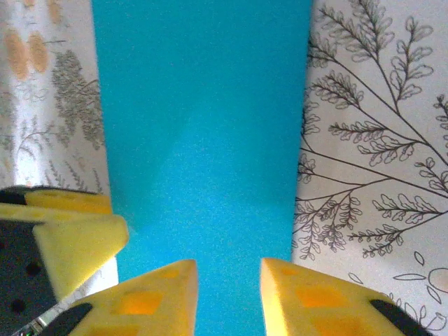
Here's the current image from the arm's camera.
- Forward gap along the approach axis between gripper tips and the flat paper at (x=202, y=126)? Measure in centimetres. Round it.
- Approximately 5 centimetres
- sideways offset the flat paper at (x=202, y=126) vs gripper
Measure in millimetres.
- Left by 11 millimetres
